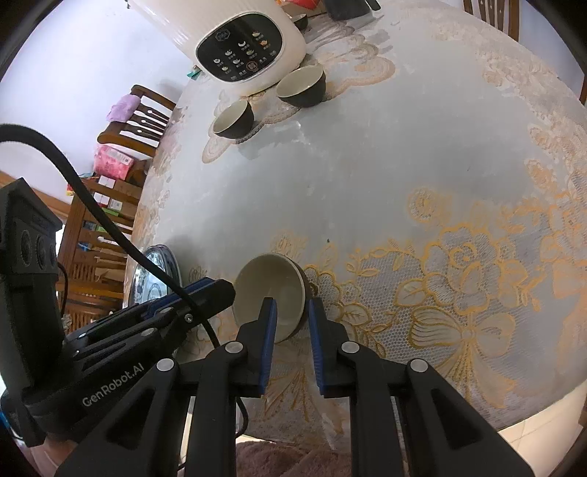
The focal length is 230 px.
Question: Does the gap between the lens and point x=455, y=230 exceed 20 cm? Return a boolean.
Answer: false

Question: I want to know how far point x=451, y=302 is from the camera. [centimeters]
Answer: about 11.1 cm

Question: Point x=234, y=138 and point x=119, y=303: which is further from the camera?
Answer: point x=119, y=303

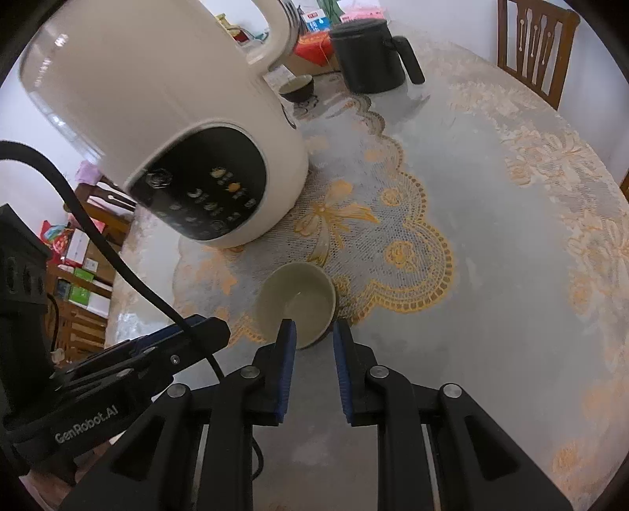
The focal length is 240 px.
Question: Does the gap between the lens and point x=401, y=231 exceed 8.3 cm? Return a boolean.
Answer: true

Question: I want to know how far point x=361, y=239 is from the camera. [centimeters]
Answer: about 18.8 cm

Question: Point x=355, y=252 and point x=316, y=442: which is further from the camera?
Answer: point x=355, y=252

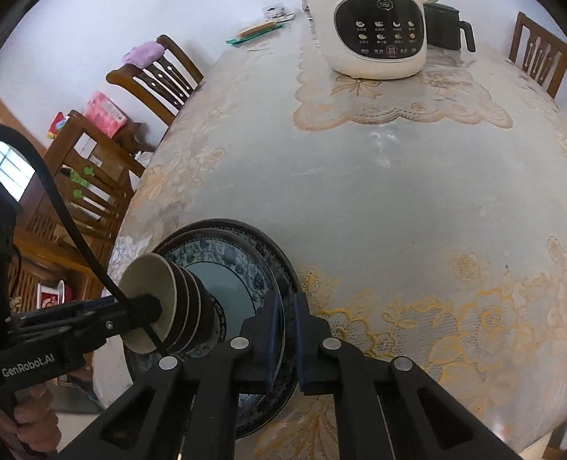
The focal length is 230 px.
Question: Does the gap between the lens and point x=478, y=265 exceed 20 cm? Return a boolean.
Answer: false

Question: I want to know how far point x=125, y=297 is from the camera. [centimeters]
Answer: about 9.3 cm

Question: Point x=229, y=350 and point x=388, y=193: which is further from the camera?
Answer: point x=388, y=193

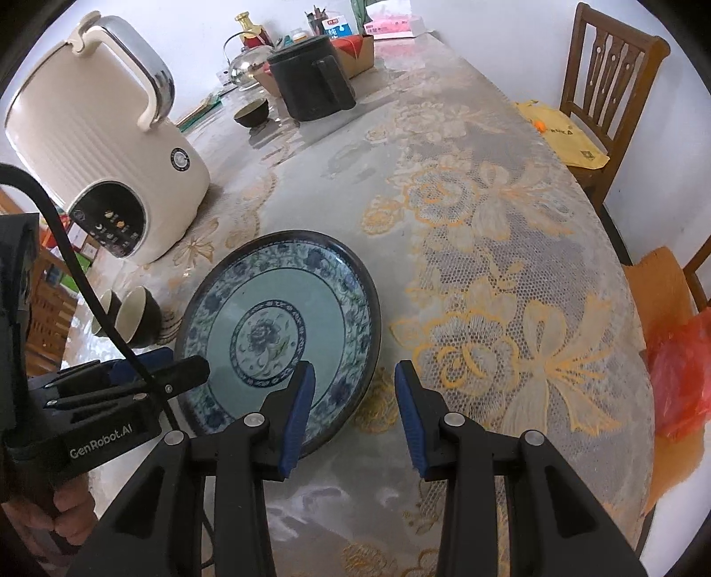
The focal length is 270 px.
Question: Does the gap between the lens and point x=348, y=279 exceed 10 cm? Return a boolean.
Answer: true

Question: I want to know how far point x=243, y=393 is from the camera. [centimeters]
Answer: about 14.7 cm

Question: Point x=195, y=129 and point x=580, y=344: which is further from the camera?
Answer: point x=195, y=129

